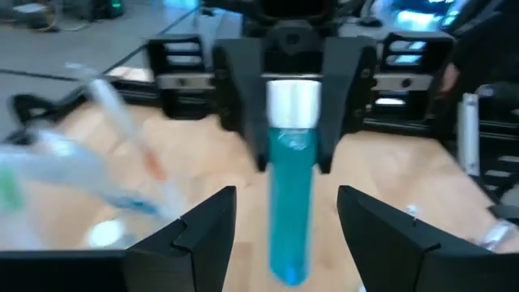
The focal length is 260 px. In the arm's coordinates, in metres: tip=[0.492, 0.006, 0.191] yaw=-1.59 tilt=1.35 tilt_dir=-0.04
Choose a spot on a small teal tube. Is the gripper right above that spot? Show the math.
Small teal tube: pixel (289, 202)
Spot straight below the gripper: (285, 194)
Error right in the picture ~ 0.002 m
Error up in the picture ~ 0.000 m
Picture right, in the arm's axes = (cos(yaw), sin(yaw)) = (cos(-1.59), sin(-1.59)) = (-0.019, -1.000)
Picture up, in the arm's axes = (-sin(yaw), cos(yaw)) = (1.000, -0.019)
Move = error right * picture right + error up * picture up = 0.002 * (-0.019, -1.000) + 0.000 * (1.000, -0.019) = (0.000, -0.002) m
Goal = tip + move = (0.492, 0.006) + (0.000, -0.002) = (0.492, 0.004) m
Distance to move = sqrt(0.000**2 + (-0.002)**2) = 0.002 m
Lined up (within 0.02 m)? 0.002 < 0.02, so yes
